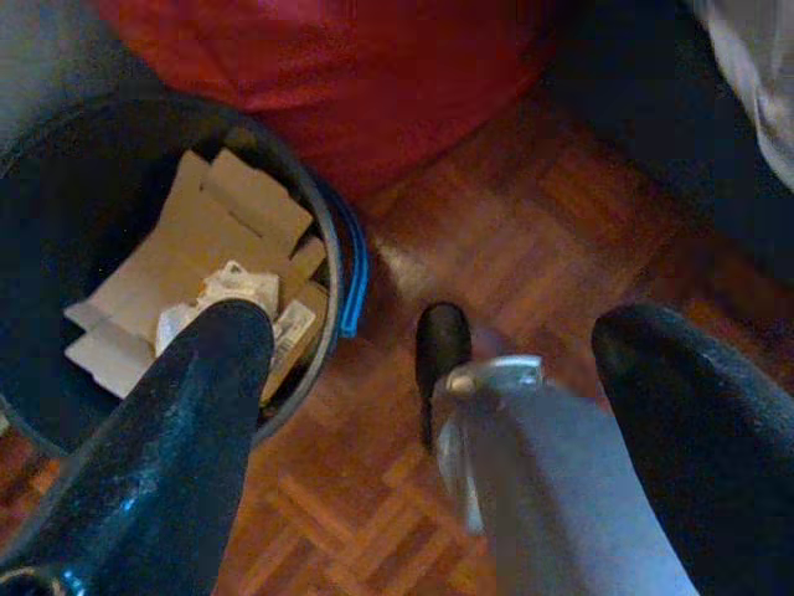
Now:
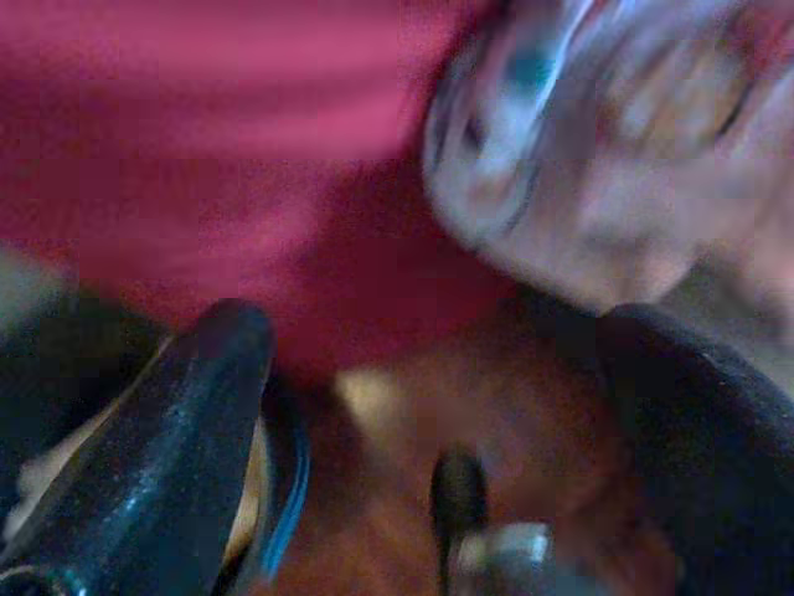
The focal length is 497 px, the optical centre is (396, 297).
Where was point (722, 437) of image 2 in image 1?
on the gripper
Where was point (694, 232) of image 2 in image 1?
out of view
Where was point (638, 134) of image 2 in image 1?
out of view
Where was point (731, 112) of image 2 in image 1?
out of view
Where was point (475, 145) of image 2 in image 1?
out of view
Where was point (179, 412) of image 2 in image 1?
on the gripper
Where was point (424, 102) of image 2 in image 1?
out of view
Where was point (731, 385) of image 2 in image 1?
on the gripper
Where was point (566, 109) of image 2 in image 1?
out of view
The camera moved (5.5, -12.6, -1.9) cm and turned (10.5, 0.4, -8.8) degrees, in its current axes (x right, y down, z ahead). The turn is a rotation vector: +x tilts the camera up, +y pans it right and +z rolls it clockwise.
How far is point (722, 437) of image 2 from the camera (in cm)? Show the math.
Match in image 1: it moves with the camera, so can't triangulate
Depth ≈ 6.5 cm
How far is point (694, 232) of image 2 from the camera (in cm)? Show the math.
Match in image 1: out of view, so can't triangulate
Depth ≈ 26.3 cm
